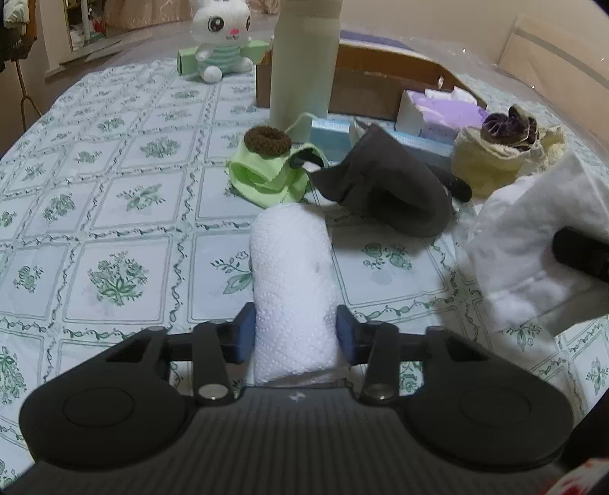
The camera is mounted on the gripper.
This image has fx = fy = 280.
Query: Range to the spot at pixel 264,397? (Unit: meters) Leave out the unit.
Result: 0.059
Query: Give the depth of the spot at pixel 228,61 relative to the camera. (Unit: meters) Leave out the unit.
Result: 0.433
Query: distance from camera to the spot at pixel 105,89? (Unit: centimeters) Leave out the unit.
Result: 42.8
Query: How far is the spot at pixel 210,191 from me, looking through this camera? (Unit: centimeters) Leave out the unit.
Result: 23.9
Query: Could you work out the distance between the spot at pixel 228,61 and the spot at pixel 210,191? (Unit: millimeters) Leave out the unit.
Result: 347
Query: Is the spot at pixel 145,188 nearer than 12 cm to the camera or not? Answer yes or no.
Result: No
